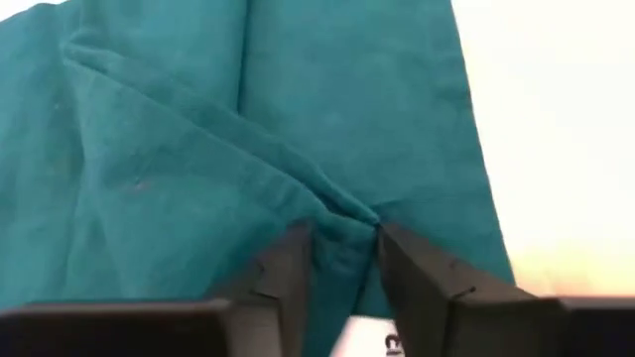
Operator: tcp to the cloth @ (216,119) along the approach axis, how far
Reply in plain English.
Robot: Only counting the approach direction, the cloth @ (216,119) is forward of the fingertip plane by 0.035 m.
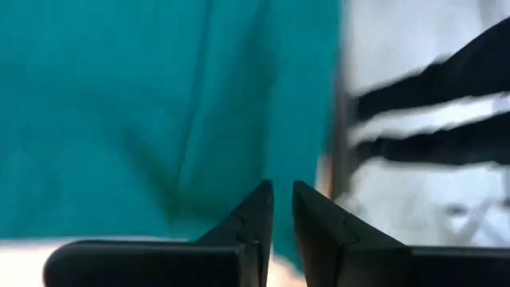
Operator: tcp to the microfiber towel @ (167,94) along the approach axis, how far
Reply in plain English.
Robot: Only counting the approach direction, the microfiber towel @ (167,94) is forward of the fingertip plane by 0.121 m.
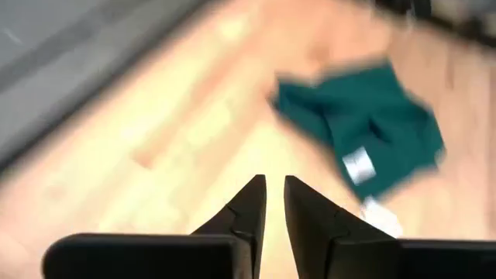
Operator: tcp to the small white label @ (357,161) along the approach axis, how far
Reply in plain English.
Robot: Only counting the approach direction, the small white label @ (357,161) is forward of the fingertip plane by 0.258 m.
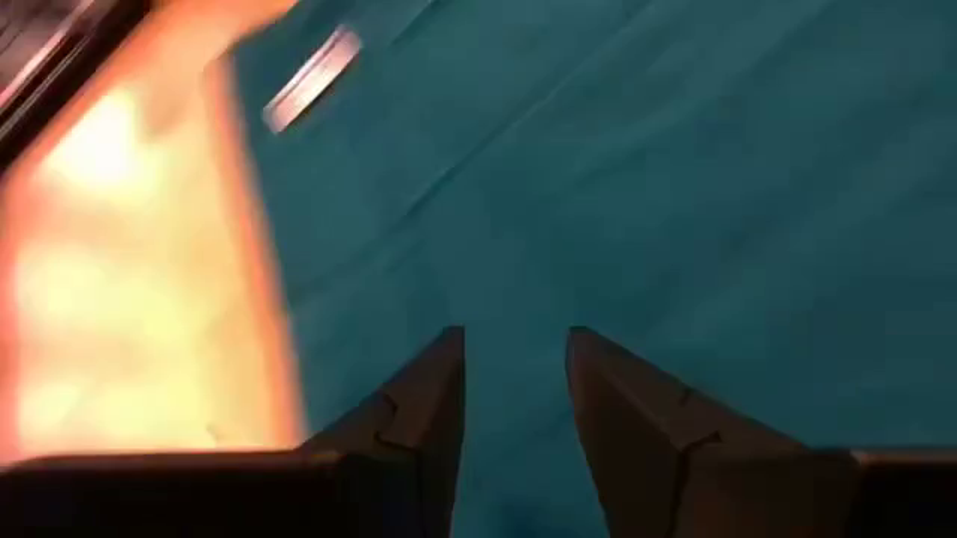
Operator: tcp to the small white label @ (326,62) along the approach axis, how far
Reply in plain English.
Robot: Only counting the approach direction, the small white label @ (326,62) is forward of the fingertip plane by 0.256 m.
